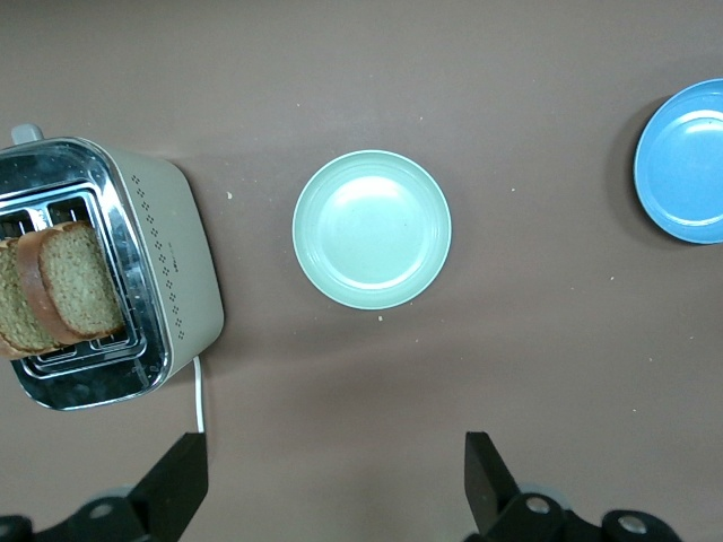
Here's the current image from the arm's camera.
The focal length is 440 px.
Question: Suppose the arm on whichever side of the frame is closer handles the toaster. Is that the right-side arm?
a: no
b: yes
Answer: a

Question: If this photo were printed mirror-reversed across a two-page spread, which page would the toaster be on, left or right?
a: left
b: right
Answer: b

